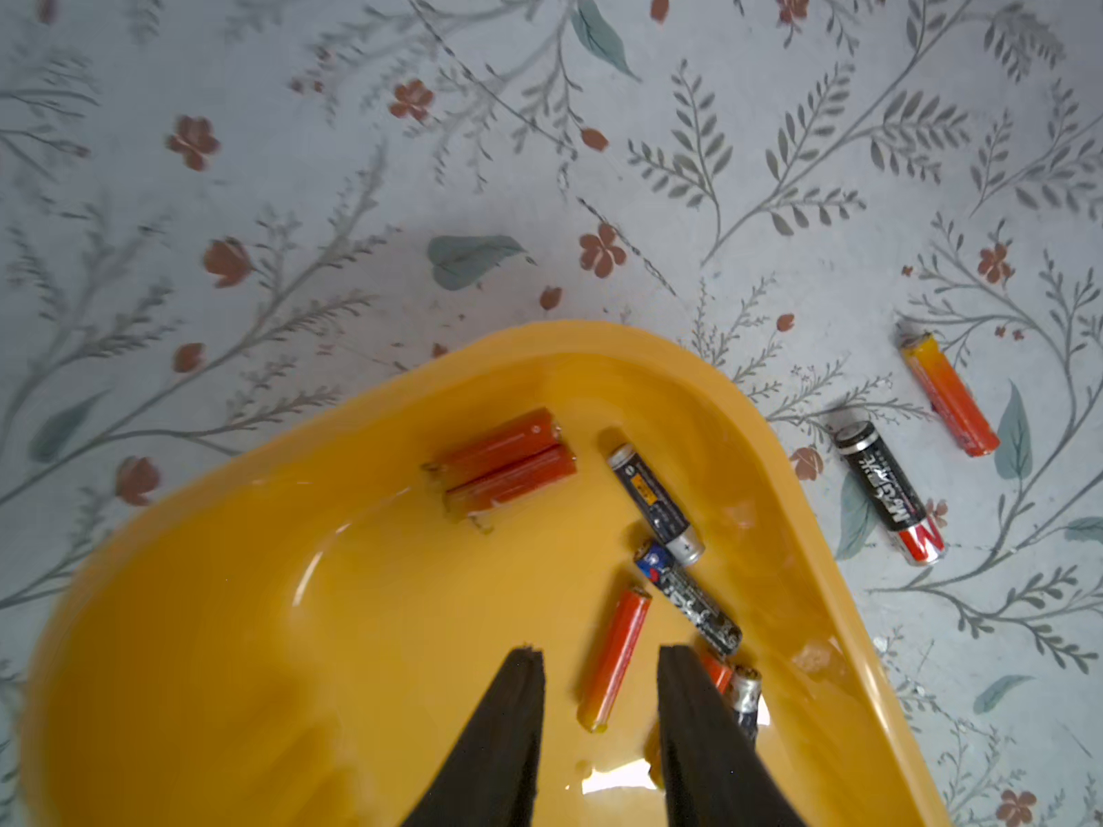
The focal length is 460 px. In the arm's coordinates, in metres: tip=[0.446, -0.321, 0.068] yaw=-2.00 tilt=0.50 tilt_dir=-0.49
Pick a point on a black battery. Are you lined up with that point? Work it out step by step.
Black battery: at (655, 561)
Where the gripper would land: (608, 579)
Offset right in the image: about 0.015 m
Offset up in the image: about 0.006 m
Image right, in the arm's axes = (cos(yaw), sin(yaw)) = (cos(-2.00), sin(-2.00)) = (-0.416, -0.909)
Image up, in the arm's axes = (-sin(yaw), cos(yaw)) = (0.909, -0.416)
Move = offset right * image right + offset up * image up = 0.015 * (-0.416, -0.909) + 0.006 * (0.909, -0.416) = (-0.001, -0.016) m
Goal = tip + move = (0.446, -0.321) + (-0.001, -0.016) = (0.445, -0.337) m
Distance to move = sqrt((-0.001)^2 + (-0.016)^2) = 0.016 m
Lined up (within 0.02 m)? 0.016 < 0.02, so yes
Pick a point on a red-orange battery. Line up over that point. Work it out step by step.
Red-orange battery: at (550, 466)
Where the gripper would land: (608, 579)
Offset right in the image: about -0.018 m
Offset up in the image: about 0.035 m
Image right, in the arm's axes = (cos(yaw), sin(yaw)) = (cos(-2.00), sin(-2.00)) = (-0.416, -0.909)
Image up, in the arm's axes = (-sin(yaw), cos(yaw)) = (0.909, -0.416)
Move = offset right * image right + offset up * image up = -0.018 * (-0.416, -0.909) + 0.035 * (0.909, -0.416) = (0.039, 0.002) m
Goal = tip + move = (0.446, -0.321) + (0.039, 0.002) = (0.485, -0.319) m
Distance to move = sqrt(0.039^2 + 0.002^2) = 0.039 m
Lined up already (within 0.02 m)? 0.039 >= 0.02, so no
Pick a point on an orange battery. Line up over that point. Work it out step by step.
Orange battery: at (955, 406)
Where the gripper would land: (608, 579)
Offset right in the image: about 0.117 m
Offset up in the image: about 0.052 m
Image right, in the arm's axes = (cos(yaw), sin(yaw)) = (cos(-2.00), sin(-2.00)) = (-0.416, -0.909)
Image up, in the arm's axes = (-sin(yaw), cos(yaw)) = (0.909, -0.416)
Move = offset right * image right + offset up * image up = 0.117 * (-0.416, -0.909) + 0.052 * (0.909, -0.416) = (-0.001, -0.128) m
Goal = tip + move = (0.446, -0.321) + (-0.001, -0.128) = (0.445, -0.449) m
Distance to move = sqrt((-0.001)^2 + (-0.128)^2) = 0.128 m
Lined up already (within 0.02 m)? 0.128 >= 0.02, so no
